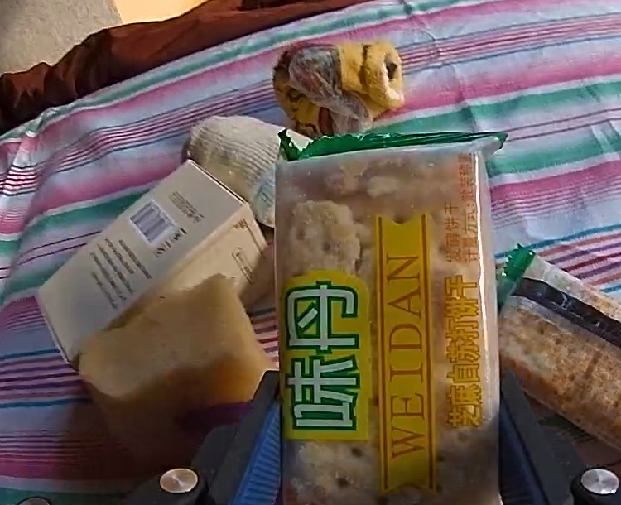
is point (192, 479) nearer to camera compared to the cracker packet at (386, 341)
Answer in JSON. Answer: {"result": true}
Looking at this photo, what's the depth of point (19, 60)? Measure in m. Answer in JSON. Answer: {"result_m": 0.878}
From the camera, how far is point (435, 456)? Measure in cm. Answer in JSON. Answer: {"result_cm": 9.6}
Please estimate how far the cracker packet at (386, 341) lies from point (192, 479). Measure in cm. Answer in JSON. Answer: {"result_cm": 4.7}
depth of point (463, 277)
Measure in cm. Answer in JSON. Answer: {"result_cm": 9.9}
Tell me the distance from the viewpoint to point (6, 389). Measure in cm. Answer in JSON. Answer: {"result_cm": 24.5}
